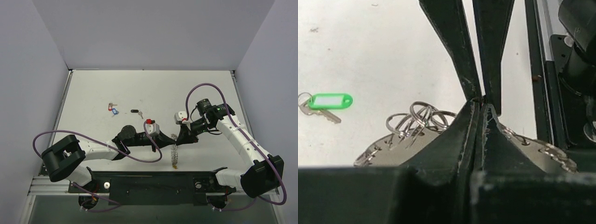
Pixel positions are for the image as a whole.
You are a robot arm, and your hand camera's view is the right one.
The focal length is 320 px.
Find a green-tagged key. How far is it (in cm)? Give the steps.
Position in the image: (328, 101)
Endpoints: (307, 101), (352, 101)
Span in the image = 352 - 307 = 45 px
Real span ≈ 5.1 cm
Distance from the camera = focal length * real span / span in the image = 320 * 5.1 / 45 = 36.3 cm
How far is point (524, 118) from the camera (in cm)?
38.9
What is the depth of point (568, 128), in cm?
37.4
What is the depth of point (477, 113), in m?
0.128
